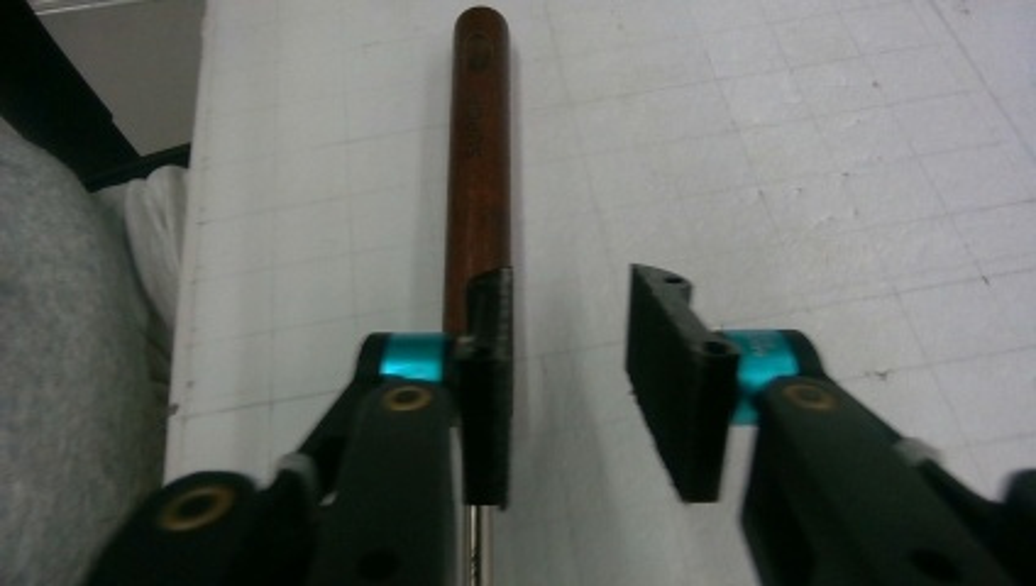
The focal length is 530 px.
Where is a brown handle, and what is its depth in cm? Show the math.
Pixel: (480, 115)
Edges: (451, 170), (509, 172)
Size in the image = √((509 - 451)² + (172 - 170)²) = 58 px
Actual size ≈ 1.6 cm
Distance from the camera = focal length × actual size / size in the image = 530 × 1.6 / 58 = 14.6 cm
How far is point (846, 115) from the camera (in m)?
0.16
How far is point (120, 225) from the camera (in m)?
0.24
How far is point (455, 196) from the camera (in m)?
0.14
